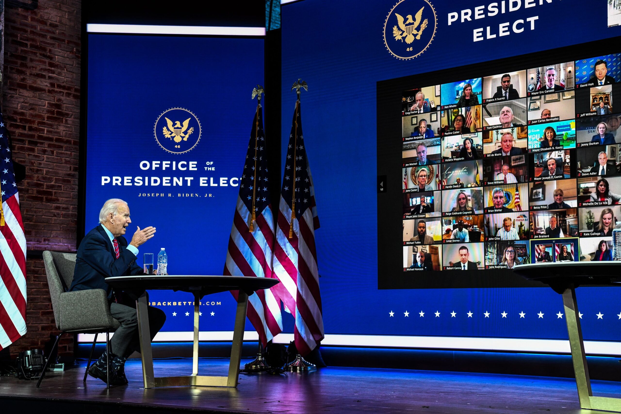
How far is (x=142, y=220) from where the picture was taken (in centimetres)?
684

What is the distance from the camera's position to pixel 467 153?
570 cm

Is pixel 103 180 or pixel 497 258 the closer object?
pixel 497 258

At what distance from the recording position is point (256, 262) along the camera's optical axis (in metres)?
5.90

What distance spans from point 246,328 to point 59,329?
2568 mm

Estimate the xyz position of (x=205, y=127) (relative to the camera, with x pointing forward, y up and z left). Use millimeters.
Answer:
(7094, 869, 1146)

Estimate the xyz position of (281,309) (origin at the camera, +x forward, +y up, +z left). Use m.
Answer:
(6.23, -0.99, 0.28)

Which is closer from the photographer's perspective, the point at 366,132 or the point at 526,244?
the point at 526,244

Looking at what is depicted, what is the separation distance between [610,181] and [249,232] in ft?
10.1

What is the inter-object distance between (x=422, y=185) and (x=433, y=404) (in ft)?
9.14

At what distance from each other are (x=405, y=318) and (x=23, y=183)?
4024 mm

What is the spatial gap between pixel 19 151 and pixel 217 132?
2017mm

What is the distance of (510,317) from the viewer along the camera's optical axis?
5.41 m

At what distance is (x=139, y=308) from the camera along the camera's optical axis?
4227 millimetres

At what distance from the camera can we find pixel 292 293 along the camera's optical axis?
5.83 metres

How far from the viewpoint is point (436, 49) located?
19.8 ft

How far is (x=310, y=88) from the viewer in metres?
6.71

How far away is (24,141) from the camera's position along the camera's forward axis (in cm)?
662

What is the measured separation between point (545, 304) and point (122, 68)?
4.92m

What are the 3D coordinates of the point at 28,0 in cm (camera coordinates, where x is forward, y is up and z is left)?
(673, 214, 293)

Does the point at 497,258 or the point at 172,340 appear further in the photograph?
the point at 172,340
